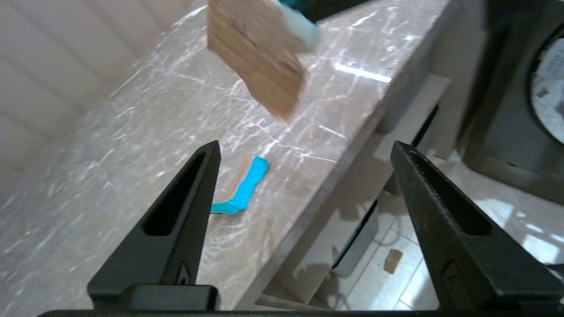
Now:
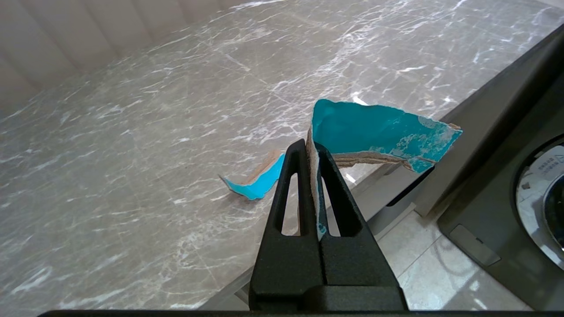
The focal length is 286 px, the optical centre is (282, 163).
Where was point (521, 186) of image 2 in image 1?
[537, 95]
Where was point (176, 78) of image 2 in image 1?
[140, 114]
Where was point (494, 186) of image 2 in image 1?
[507, 104]
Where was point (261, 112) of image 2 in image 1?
[225, 119]
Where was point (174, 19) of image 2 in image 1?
[123, 58]
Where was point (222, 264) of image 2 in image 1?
[224, 288]
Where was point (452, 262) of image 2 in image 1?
[492, 194]
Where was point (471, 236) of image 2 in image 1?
[502, 163]
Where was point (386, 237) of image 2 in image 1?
hidden
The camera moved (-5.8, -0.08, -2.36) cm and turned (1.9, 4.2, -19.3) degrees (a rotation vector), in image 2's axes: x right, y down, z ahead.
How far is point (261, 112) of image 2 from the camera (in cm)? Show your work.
Same point in image 1: (225, 119)
Lens distortion: small
Corrected for the turn = (225, 119) rotated by (-1.9, -4.2, 19.3) degrees = (220, 108)
Shift in x = 220 - 261 = -41 px
Pixels from centre = 220 - 282 = -62 px
Depth = (focal length * move right - pixels from centre * move ahead) / shift = (286 * (-5.8) - (-62) * (-2.36)) / (-41) = (-1658.8 - 146.32) / (-41) = -1805.12 / (-41) = 44.0 cm
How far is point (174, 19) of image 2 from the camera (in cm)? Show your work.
Same point in image 1: (123, 58)
Lens distortion: small
Corrected for the turn = (123, 58) rotated by (-1.9, -4.2, 19.3) degrees = (141, 14)
Shift in x = 141 - 174 = -33 px
Pixels from centre = 141 - 282 = -141 px
Depth = (focal length * move right - pixels from centre * move ahead) / shift = (286 * (-5.8) - (-141) * (-2.36)) / (-33) = (-1658.8 - 332.76) / (-33) = -1991.56 / (-33) = 60.4 cm
